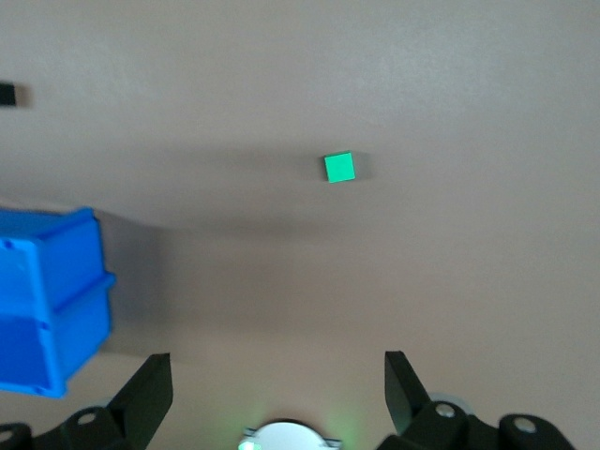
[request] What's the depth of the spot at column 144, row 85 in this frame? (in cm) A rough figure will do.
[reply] approximately 51 centimeters
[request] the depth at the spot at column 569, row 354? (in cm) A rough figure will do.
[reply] approximately 55 centimeters
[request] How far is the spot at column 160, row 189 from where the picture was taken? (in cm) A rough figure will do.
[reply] approximately 56 centimeters
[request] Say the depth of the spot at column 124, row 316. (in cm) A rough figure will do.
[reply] approximately 65 centimeters
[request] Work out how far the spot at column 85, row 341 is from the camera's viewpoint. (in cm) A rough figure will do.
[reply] approximately 57 centimeters
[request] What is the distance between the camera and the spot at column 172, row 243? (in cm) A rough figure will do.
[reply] approximately 59 centimeters
